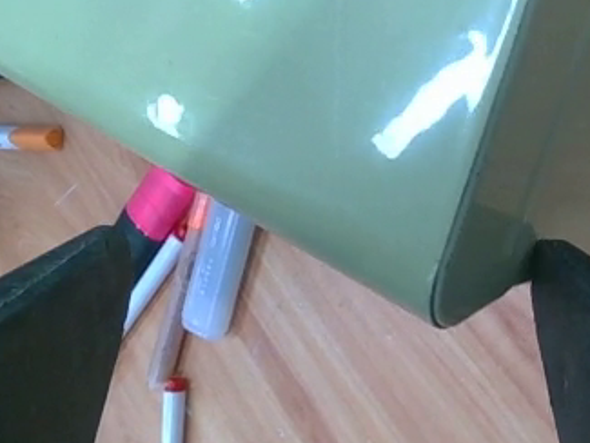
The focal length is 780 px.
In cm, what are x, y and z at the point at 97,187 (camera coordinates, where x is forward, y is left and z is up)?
(41.2, 10.1, 1.8)

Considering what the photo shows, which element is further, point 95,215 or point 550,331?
point 95,215

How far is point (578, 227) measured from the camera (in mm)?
168

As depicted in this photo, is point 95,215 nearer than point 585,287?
No

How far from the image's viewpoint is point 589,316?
106 millimetres

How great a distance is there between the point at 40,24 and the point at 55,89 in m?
0.01

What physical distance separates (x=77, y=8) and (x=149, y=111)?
0.087 feet

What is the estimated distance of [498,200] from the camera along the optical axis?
0.12 m

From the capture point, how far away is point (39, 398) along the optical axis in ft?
0.38

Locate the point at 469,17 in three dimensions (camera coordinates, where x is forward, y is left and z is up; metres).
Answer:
(0.108, -0.025, 0.029)

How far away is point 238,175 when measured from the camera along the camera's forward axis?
0.441 feet

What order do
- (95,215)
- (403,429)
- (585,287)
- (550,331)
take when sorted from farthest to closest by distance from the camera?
(95,215) > (403,429) > (550,331) > (585,287)

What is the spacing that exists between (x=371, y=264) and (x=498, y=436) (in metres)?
0.20

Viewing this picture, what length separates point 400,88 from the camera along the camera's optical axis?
116mm

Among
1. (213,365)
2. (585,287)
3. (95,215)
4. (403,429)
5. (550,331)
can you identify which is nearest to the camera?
(585,287)

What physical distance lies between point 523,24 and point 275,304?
25.5 centimetres

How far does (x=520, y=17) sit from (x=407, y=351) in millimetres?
223

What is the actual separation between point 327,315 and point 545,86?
0.737ft

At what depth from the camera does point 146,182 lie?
371mm

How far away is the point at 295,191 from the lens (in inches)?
5.06

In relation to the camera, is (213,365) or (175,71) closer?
(175,71)

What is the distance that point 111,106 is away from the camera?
0.487 feet

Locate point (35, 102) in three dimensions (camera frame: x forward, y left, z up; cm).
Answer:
(44.2, 14.3, 6.7)
